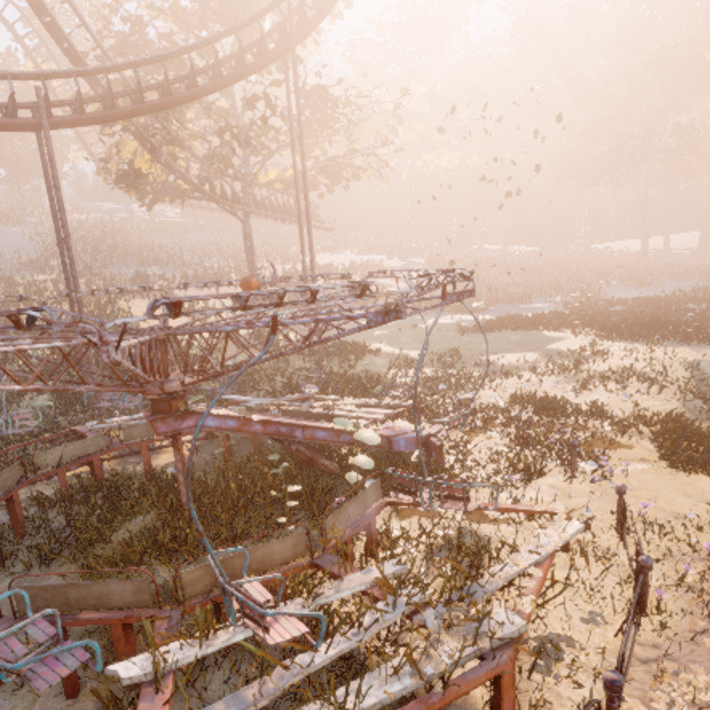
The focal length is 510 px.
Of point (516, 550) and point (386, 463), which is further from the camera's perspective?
point (386, 463)

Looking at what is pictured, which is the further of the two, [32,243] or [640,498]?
[32,243]

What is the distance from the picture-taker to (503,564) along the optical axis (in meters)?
5.72

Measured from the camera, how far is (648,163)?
54.7 meters

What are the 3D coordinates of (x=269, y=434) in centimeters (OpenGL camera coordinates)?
(-152, -145, -921)

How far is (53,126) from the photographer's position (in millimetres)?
15777

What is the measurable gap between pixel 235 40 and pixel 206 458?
25290 millimetres

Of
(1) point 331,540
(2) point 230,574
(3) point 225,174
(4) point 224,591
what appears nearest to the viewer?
(4) point 224,591

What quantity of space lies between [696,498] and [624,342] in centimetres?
1253

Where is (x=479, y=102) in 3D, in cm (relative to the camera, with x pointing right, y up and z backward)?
(1290, 2573, -5411)

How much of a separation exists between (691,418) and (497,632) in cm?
1028

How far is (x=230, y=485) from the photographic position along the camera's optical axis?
9748 millimetres

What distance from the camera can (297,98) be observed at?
17.6m

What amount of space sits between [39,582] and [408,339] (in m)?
18.2

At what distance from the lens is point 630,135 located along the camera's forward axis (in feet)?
161

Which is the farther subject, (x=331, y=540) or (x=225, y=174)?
(x=225, y=174)

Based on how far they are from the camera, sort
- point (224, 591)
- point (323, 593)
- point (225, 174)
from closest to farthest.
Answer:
point (224, 591) → point (323, 593) → point (225, 174)

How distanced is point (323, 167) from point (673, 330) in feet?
63.4

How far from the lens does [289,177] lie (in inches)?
1381

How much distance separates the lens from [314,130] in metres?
28.1

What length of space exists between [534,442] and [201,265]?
38.0m

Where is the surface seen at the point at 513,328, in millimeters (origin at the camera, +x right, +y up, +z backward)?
(7590, 1192, -24355)

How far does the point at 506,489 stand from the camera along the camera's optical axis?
29.8 feet
